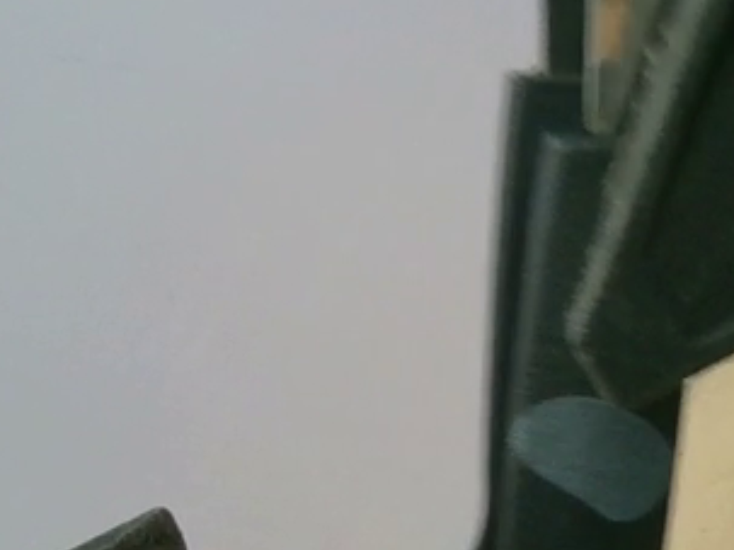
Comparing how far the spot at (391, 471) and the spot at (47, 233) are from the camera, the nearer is the spot at (47, 233).
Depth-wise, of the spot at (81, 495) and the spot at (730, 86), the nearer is the spot at (730, 86).
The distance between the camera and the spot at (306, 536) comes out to 722 mm.
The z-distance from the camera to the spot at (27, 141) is 638 mm.
